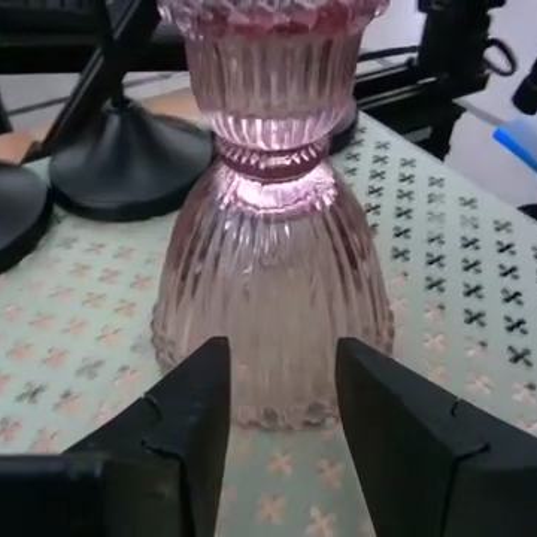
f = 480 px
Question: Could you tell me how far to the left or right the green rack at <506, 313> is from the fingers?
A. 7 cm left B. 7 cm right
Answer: B

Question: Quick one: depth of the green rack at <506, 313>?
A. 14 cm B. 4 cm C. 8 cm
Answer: A

